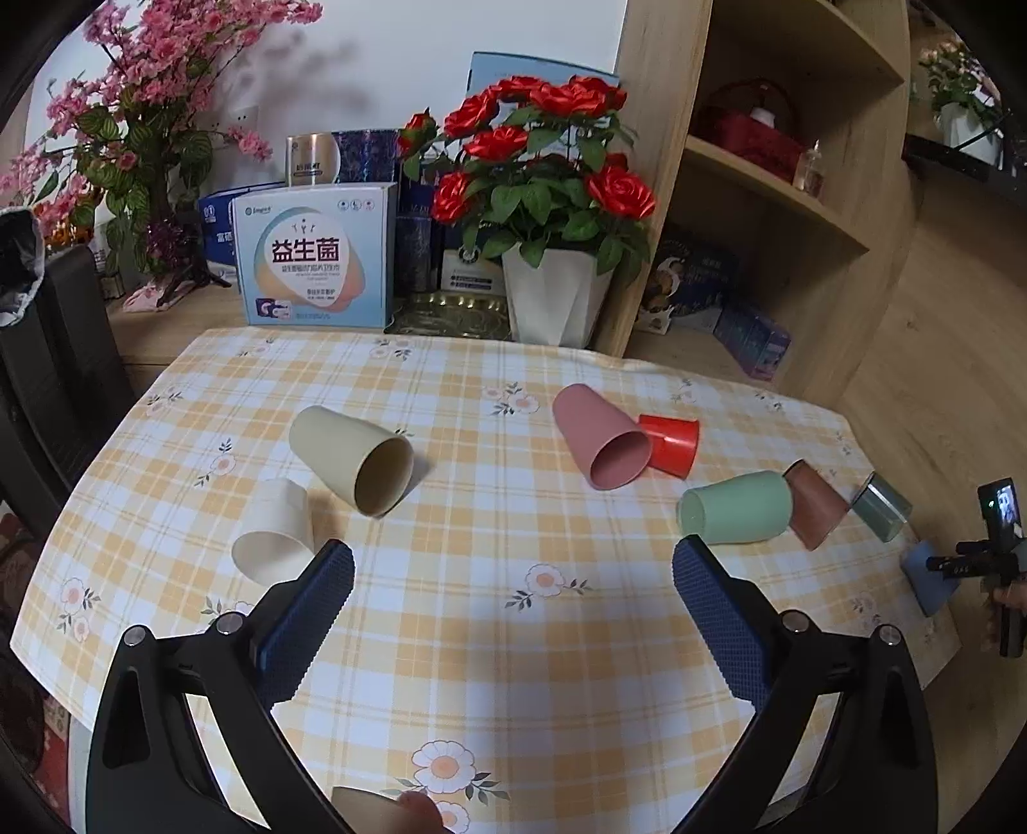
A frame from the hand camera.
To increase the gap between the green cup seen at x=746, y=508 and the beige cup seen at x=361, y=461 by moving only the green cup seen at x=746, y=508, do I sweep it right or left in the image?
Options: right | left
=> right
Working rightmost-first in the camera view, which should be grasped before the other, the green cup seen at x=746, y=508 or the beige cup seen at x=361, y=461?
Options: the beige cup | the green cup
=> the green cup
